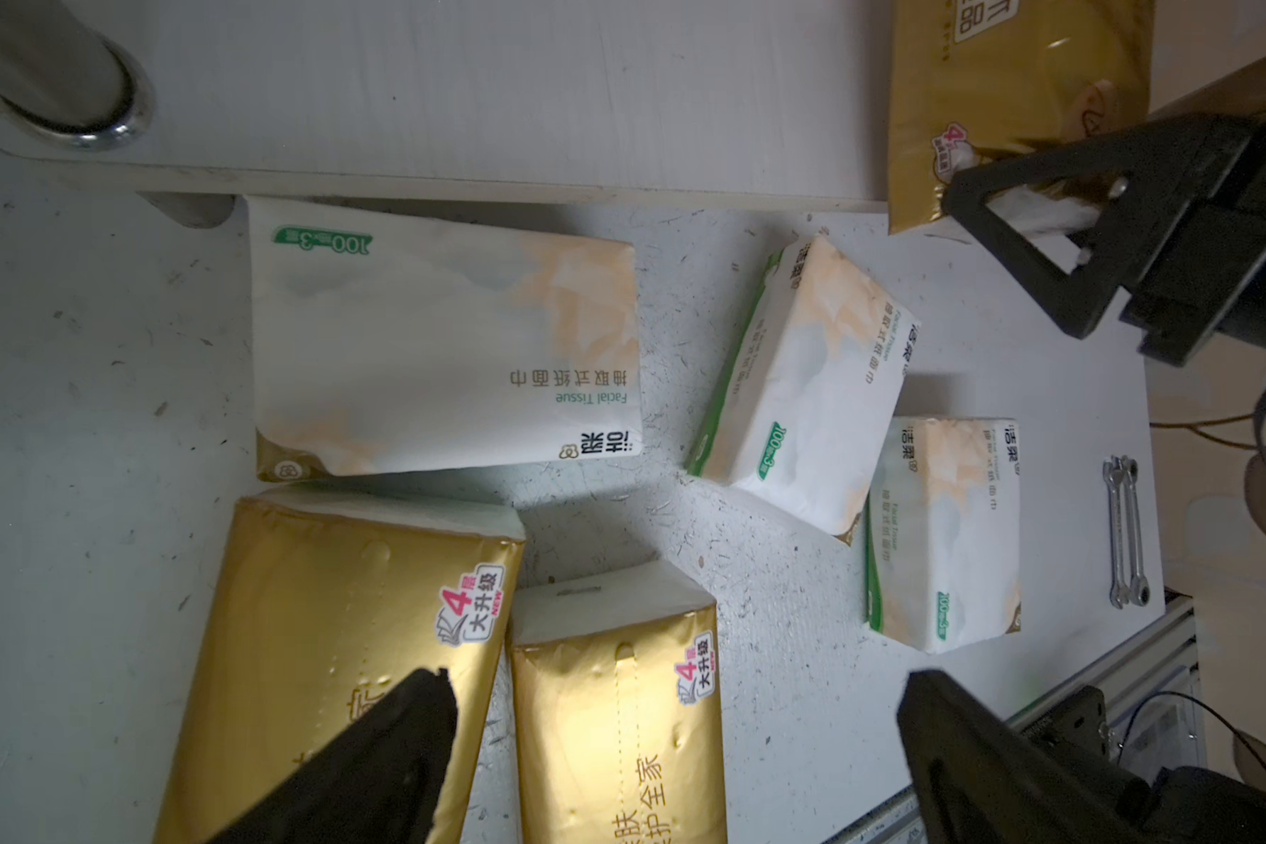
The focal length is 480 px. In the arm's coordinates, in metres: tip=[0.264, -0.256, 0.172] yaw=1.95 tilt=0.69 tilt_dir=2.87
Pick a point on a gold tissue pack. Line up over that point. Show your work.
Gold tissue pack: at (612, 637)
Spot straight below the gripper: (536, 552)
Offset right in the picture: about 0.017 m
Offset up in the picture: about -0.021 m
Picture right, in the arm's axes = (cos(yaw), sin(yaw)) = (cos(1.95), sin(1.95)) = (-0.370, 0.929)
Picture up, in the arm's axes = (-sin(yaw), cos(yaw)) = (-0.929, -0.370)
Move = offset right * picture right + offset up * picture up = 0.017 * (-0.370, 0.929) + (-0.021) * (-0.929, -0.370) = (0.013, 0.024) m
Goal = tip + move = (0.264, -0.256) + (0.013, 0.024) = (0.277, -0.232) m
Distance to move = sqrt(0.013^2 + 0.024^2) = 0.027 m
Lined up to begin with (within 0.02 m)? 0.027 >= 0.02, so no
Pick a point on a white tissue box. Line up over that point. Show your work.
White tissue box: at (944, 507)
Spot straight below the gripper: (536, 552)
Offset right in the picture: about 0.225 m
Offset up in the picture: about 0.015 m
Picture right, in the arm's axes = (cos(yaw), sin(yaw)) = (cos(1.95), sin(1.95)) = (-0.370, 0.929)
Picture up, in the arm's axes = (-sin(yaw), cos(yaw)) = (-0.929, -0.370)
Move = offset right * picture right + offset up * picture up = 0.225 * (-0.370, 0.929) + 0.015 * (-0.929, -0.370) = (-0.097, 0.203) m
Goal = tip + move = (0.264, -0.256) + (-0.097, 0.203) = (0.167, -0.053) m
Distance to move = sqrt((-0.097)^2 + 0.203^2) = 0.225 m
Lined up to begin with (within 0.02 m)? 0.225 >= 0.02, so no
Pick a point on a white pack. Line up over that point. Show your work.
White pack: at (447, 341)
Spot straight below the gripper: (536, 552)
Offset right in the picture: about -0.042 m
Offset up in the picture: about 0.083 m
Picture right, in the arm's axes = (cos(yaw), sin(yaw)) = (cos(1.95), sin(1.95)) = (-0.370, 0.929)
Picture up, in the arm's axes = (-sin(yaw), cos(yaw)) = (-0.929, -0.370)
Move = offset right * picture right + offset up * picture up = -0.042 * (-0.370, 0.929) + 0.083 * (-0.929, -0.370) = (-0.062, -0.070) m
Goal = tip + move = (0.264, -0.256) + (-0.062, -0.070) = (0.202, -0.326) m
Distance to move = sqrt((-0.062)^2 + (-0.070)^2) = 0.094 m
Lined up to begin with (within 0.02 m)? 0.094 >= 0.02, so no
